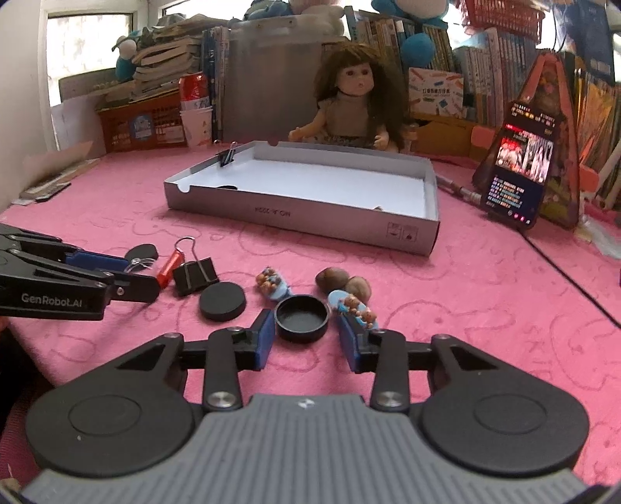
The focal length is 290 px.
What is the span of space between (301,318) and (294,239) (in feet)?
0.336

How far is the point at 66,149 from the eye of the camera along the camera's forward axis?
0.500 m

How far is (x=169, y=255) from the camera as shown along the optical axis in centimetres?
24.5

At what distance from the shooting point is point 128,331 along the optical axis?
167 millimetres

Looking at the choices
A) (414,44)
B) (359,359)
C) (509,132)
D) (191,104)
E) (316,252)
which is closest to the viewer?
(359,359)

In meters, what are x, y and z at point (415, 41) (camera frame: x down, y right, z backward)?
(-0.418, 0.222, -0.448)

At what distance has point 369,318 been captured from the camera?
15.8 centimetres

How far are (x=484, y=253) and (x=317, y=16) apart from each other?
0.588 metres

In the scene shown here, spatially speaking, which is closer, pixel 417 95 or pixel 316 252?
pixel 316 252

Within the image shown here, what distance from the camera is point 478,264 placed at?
23.2cm

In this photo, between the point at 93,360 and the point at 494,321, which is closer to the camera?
the point at 93,360

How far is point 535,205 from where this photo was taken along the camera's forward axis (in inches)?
10.62

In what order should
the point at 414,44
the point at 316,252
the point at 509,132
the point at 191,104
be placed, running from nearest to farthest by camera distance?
1. the point at 316,252
2. the point at 509,132
3. the point at 414,44
4. the point at 191,104

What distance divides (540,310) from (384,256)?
149 mm

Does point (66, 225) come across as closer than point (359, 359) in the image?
No

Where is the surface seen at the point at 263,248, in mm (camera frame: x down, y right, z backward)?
(1, -38, -255)

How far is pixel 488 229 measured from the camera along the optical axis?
0.947 feet

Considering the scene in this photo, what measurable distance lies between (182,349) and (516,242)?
33.3 cm

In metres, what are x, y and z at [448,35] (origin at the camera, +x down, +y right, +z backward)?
(-0.468, 0.313, -0.454)

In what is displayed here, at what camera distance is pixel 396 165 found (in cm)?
42.3

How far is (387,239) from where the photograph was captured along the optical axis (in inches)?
9.77

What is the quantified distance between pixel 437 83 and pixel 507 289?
46.8 centimetres

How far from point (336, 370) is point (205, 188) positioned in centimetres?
22.6
